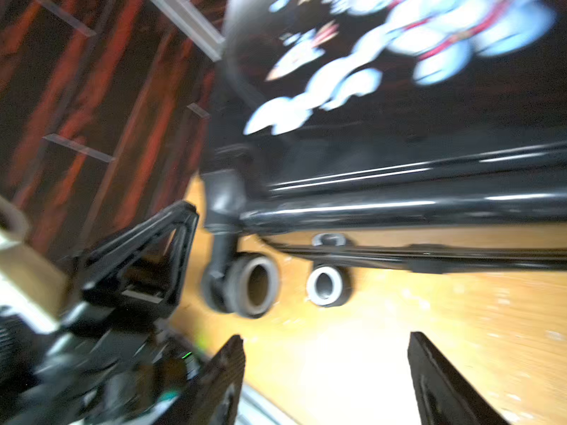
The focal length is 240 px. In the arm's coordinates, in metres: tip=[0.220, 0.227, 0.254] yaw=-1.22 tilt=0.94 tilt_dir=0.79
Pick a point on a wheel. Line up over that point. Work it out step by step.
Wheel: pixel (329, 287)
Where the gripper would land: (419, 321)
Error right in the image ≈ -0.111 m
Error up in the image ≈ 0.040 m
Image right, in the arm's axes = (cos(yaw), sin(yaw)) = (cos(-1.22), sin(-1.22)) = (0.344, -0.939)
Image up, in the arm's axes = (-sin(yaw), cos(yaw)) = (0.939, 0.344)
Move = error right * image right + error up * image up = -0.111 * (0.344, -0.939) + 0.040 * (0.939, 0.344) = (-0.001, 0.118) m
Goal = tip + move = (0.220, 0.227) + (-0.001, 0.118) = (0.219, 0.345) m
Length of the move = sqrt((-0.001)^2 + 0.118^2) = 0.118 m
Lined up to begin with (within 0.02 m)? 0.118 >= 0.02, so no
